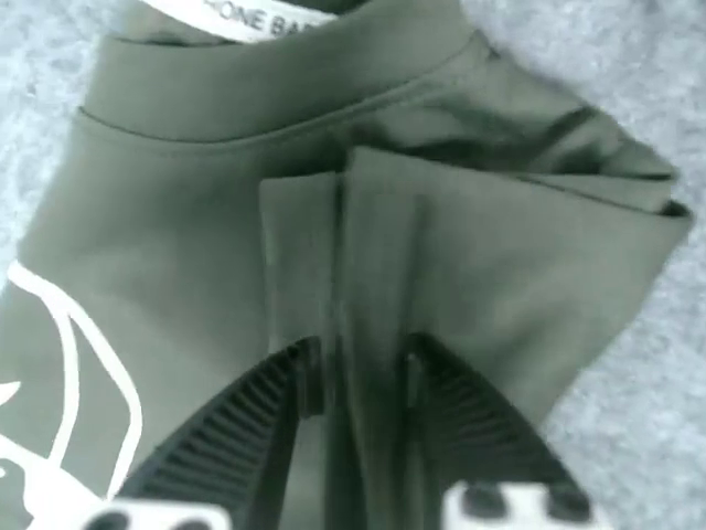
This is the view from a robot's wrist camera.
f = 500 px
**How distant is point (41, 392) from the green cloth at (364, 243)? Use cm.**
10.4 centimeters.

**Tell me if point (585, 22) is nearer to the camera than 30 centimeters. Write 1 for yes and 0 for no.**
1

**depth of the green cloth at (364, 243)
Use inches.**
4.4 inches.

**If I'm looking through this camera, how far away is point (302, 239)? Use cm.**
11.6 centimeters.

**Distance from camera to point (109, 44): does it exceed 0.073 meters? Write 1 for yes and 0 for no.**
1

